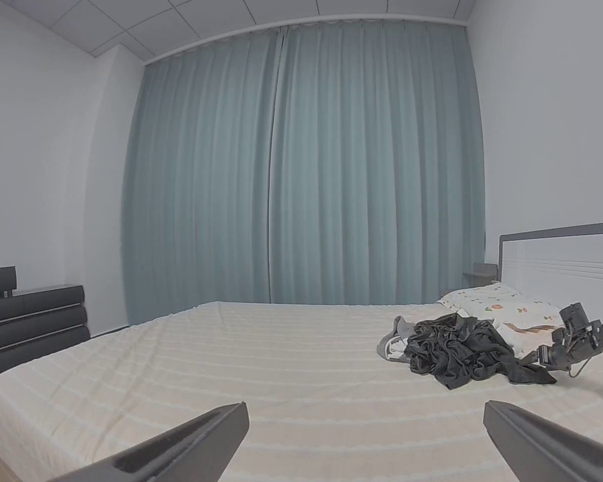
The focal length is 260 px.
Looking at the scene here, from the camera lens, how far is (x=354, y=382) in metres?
0.575

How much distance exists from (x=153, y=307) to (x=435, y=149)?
113.52 inches

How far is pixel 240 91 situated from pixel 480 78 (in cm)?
206.3

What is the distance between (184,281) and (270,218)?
99.7 cm

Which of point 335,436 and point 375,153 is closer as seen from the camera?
point 335,436

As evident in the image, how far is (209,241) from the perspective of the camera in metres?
2.236

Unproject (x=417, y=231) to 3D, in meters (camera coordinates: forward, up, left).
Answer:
(1.810, 0.093, -0.864)

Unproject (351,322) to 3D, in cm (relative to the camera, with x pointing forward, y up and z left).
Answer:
(114.9, -38.2, -22.9)

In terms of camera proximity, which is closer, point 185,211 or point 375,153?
point 375,153

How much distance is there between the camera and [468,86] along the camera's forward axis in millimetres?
1752

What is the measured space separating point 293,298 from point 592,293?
73.89 inches

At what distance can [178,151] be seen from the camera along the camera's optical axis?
2.380 metres

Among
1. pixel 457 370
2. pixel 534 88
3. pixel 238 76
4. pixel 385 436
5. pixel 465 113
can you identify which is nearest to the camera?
pixel 385 436

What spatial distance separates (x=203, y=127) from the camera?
7.621 ft

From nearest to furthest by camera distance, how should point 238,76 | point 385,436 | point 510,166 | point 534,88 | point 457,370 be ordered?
point 385,436 < point 457,370 < point 534,88 < point 510,166 < point 238,76

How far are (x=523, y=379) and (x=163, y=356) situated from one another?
3.535 ft

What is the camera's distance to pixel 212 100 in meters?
2.327

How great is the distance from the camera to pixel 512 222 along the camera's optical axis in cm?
126.2

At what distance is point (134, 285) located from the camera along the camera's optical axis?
2458mm

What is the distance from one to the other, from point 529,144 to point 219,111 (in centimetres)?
241.7

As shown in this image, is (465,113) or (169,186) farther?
(169,186)

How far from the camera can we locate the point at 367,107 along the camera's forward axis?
1.963m

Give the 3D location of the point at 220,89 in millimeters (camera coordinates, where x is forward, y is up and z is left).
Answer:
(2315, 1422, 802)
